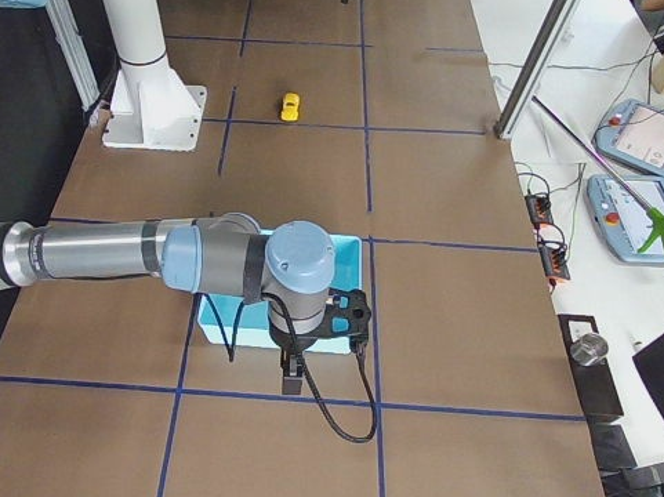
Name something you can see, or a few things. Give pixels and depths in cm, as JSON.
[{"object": "aluminium frame post", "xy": [552, 35], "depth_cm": 117.4}, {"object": "black box under cup", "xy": [597, 391], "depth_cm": 106.0}, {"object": "orange black connector block", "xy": [554, 256], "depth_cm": 128.6}, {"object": "small metal cup", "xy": [590, 348], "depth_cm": 108.8}]
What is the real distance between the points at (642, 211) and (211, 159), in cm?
112.8
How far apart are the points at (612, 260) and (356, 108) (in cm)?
80.0
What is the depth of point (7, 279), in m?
0.723
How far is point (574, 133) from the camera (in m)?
1.551
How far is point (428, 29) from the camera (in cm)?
176.5
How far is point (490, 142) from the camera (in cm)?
143.0
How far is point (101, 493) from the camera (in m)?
0.916
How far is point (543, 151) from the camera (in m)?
1.565
